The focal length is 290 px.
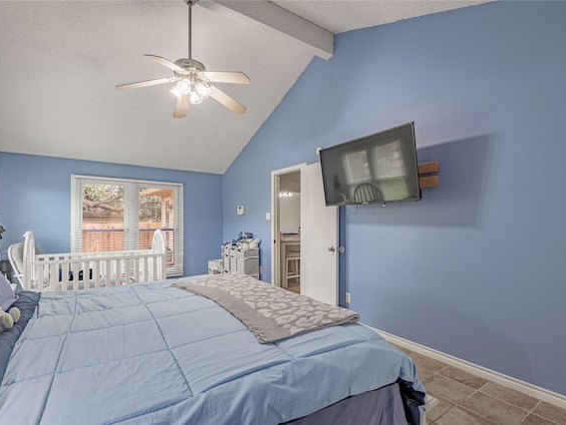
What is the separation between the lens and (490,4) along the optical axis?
2.26 m

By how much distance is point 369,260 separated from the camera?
313 centimetres

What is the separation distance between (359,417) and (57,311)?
1.78 metres

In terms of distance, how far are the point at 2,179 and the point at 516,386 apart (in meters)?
6.20

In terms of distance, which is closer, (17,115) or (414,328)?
(414,328)

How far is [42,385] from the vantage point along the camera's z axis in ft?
3.25

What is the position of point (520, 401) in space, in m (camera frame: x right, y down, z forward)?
(1.57, 1.25, 2.00)

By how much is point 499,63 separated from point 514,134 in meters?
0.55

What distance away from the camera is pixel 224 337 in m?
1.40

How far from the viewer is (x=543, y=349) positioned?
2.02 m

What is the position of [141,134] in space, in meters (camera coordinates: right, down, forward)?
(-2.14, -1.18, 4.37)

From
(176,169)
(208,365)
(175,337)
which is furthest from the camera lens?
(176,169)

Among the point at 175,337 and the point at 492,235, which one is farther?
the point at 492,235

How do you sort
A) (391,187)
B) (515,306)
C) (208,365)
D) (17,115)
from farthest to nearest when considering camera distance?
(17,115) → (391,187) → (515,306) → (208,365)

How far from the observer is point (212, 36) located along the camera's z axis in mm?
3122

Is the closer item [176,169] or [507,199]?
[507,199]

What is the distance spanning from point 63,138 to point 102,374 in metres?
4.26

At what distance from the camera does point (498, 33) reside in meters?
2.23

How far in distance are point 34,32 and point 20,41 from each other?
0.21 metres

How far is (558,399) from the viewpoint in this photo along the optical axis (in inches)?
76.9

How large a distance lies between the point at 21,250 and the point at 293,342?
14.2ft

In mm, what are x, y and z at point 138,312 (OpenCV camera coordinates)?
(-869, 599, 1732)

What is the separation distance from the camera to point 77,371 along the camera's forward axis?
1.08 metres
